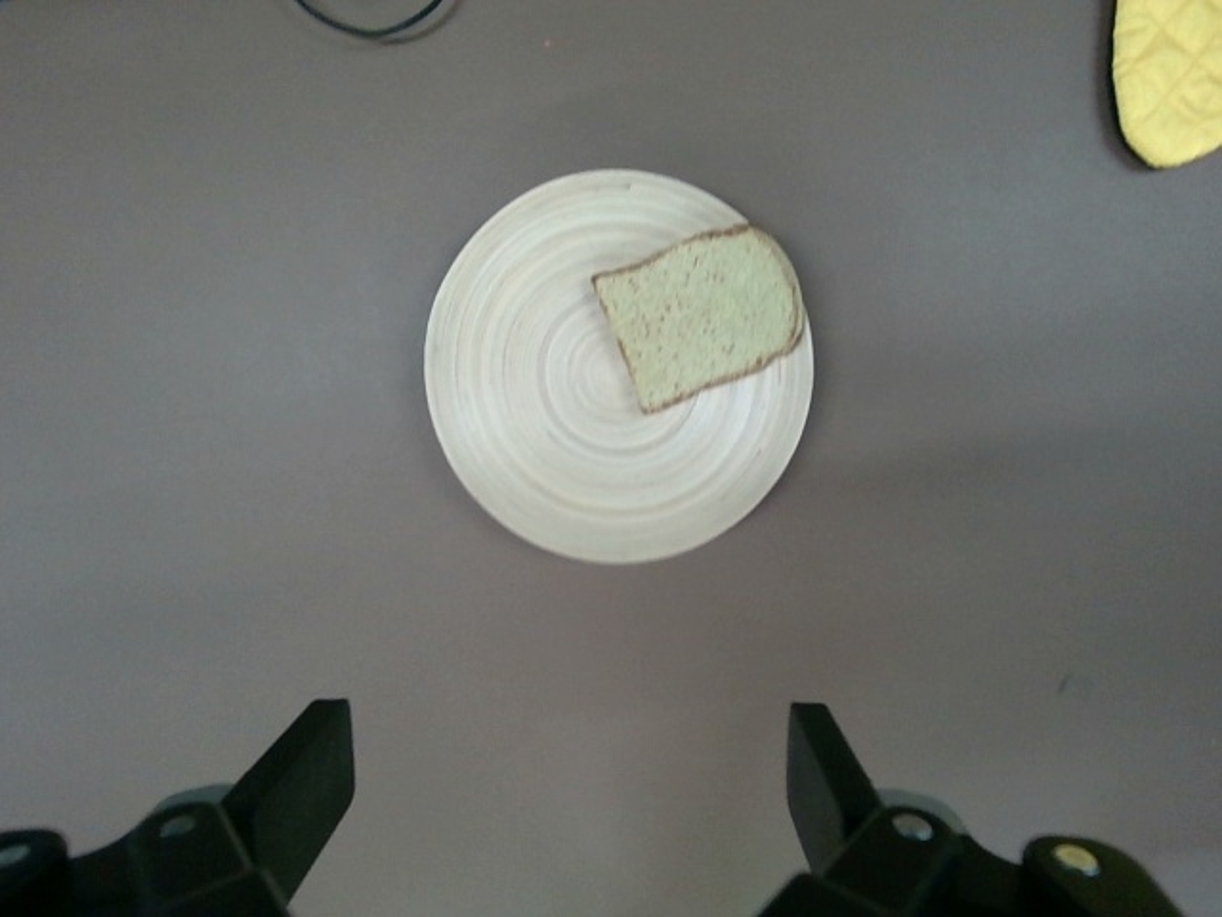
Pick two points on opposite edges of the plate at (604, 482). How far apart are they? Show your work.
Physical size ≈ 30.2 cm
Opposite edges: (515, 201), (711, 538)
Apparent size = √((711 − 515)² + (538 − 201)²) = 390 px
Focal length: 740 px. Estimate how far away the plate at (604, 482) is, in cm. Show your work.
Depth = focal length × physical size / apparent size = 740 × 30.2 / 390 = 57.3 cm
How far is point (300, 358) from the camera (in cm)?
62.3
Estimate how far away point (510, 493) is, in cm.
60.6
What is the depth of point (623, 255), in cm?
57.6
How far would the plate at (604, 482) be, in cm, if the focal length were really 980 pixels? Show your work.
Depth = focal length × physical size / apparent size = 980 × 30.2 / 390 = 75.9 cm
